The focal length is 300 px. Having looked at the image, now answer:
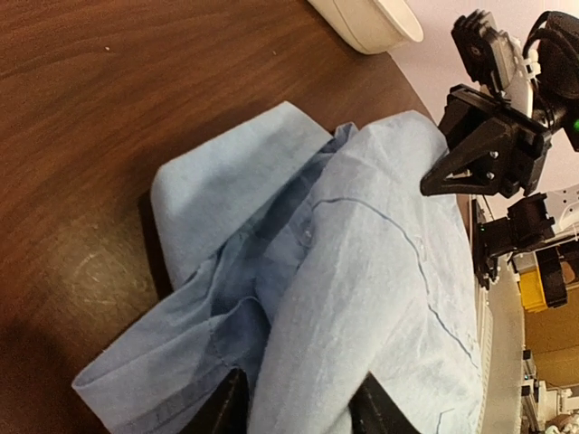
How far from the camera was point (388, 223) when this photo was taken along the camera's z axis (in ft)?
0.42

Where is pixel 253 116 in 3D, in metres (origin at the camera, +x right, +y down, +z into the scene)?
(-0.029, -0.075, 0.197)

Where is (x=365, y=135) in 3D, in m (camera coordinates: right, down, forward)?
(0.039, -0.051, 0.164)

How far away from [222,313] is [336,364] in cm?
6.9

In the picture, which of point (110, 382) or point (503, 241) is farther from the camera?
point (503, 241)

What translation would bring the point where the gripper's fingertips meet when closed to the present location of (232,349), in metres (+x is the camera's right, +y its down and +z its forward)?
(-0.030, 0.002, 0.034)

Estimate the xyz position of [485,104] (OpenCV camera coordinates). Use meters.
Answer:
(0.148, -0.096, 0.196)

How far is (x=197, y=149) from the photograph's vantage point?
5.52 inches

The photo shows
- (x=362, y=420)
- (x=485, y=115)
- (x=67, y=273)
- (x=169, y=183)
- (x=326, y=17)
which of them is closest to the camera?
(x=362, y=420)

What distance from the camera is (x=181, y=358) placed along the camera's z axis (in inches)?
4.45

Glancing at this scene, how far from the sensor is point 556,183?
55.0 cm

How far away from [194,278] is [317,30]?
0.33 metres

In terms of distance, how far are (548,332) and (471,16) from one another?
2853 millimetres

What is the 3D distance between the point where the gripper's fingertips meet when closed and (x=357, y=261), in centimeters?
4.7

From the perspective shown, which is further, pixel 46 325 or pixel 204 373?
pixel 204 373

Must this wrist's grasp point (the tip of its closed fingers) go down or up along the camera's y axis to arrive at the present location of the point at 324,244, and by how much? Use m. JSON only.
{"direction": "up", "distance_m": 0.046}

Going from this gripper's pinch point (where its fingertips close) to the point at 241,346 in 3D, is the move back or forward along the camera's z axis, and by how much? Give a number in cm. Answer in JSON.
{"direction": "forward", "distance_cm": 3.6}

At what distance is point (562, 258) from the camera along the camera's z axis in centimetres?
70.1

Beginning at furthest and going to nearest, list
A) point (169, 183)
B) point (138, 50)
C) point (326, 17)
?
point (326, 17)
point (138, 50)
point (169, 183)

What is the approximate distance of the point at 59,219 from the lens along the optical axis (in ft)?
0.33

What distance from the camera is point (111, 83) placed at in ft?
0.43

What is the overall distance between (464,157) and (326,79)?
167 mm

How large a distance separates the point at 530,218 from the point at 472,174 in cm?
31.5

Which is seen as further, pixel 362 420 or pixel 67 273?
pixel 67 273

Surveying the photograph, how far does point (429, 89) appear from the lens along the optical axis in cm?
55.9

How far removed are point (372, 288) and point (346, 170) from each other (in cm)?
6.1

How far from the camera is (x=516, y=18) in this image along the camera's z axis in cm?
38.1
